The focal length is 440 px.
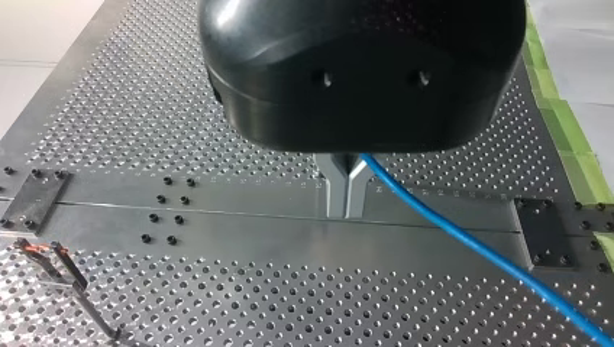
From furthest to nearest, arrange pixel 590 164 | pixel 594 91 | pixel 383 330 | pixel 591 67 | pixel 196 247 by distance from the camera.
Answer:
pixel 591 67 > pixel 594 91 > pixel 590 164 > pixel 196 247 > pixel 383 330

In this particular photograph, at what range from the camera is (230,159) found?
605 mm

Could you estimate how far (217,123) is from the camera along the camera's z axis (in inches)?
25.71

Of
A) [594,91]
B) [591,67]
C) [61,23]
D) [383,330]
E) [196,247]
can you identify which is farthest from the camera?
[61,23]

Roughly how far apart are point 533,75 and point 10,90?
190.0cm

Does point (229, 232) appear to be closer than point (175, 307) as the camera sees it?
No

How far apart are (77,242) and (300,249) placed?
0.852 feet

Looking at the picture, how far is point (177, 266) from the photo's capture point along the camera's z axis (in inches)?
19.54

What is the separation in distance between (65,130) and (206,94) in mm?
207

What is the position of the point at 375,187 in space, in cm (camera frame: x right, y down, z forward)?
(8.4, 0.0, 57.9)

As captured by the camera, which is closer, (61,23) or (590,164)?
(590,164)

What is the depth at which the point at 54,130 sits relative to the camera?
63.5 centimetres

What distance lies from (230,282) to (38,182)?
295mm

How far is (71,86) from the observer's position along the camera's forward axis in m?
0.701

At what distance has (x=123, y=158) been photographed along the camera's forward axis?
0.604m

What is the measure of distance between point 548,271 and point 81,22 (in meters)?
1.805

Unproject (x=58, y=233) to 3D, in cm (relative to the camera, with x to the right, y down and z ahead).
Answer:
(-29.9, 5.5, 52.2)

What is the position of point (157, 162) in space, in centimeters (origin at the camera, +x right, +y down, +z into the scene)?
(-21.1, -3.4, 60.0)

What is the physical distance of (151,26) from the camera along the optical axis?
820 millimetres

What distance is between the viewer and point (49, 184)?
0.565 meters

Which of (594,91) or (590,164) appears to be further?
(594,91)

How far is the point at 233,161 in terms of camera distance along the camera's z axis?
1.981 ft

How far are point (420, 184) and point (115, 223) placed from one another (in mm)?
387
